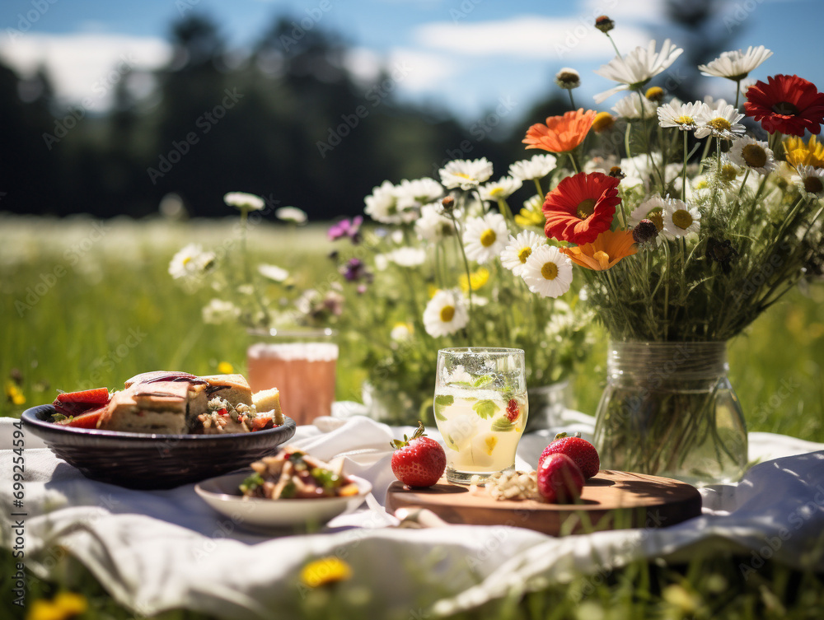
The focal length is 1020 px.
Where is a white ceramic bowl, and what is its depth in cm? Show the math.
Pixel: (275, 509)
Endpoints: (196, 492), (362, 502)
Apparent size = √((362 - 196)² + (502 - 492)²) = 166 px
Actual size ≈ 13.3 cm
Depth = focal length · actual size / apparent size = 1020 · 13.3 / 166 = 81.7 cm
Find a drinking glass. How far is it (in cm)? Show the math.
Pixel: (480, 409)
Endpoints: (479, 480), (484, 348)
Apparent size = √((484 - 479)² + (480 - 348)²) = 132 px
Actual size ≈ 12.1 cm
Depth = focal length · actual size / apparent size = 1020 · 12.1 / 132 = 93.5 cm
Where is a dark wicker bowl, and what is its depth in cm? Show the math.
Pixel: (152, 452)
Endpoints: (26, 427), (288, 440)
Apparent size = √((288 - 26)² + (440 - 427)²) = 262 px
Actual size ≈ 22.2 cm
Depth = focal length · actual size / apparent size = 1020 · 22.2 / 262 = 86.4 cm
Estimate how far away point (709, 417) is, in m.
0.99
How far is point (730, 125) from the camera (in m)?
0.91
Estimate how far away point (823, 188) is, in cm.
91.8
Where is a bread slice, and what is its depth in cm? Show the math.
Pixel: (148, 409)
Endpoints: (100, 417), (187, 402)
Apparent size = √((187 - 100)² + (417 - 402)²) = 88 px
Actual size ≈ 7.5 cm
Depth = focal length · actual size / apparent size = 1020 · 7.5 / 88 = 86.9 cm
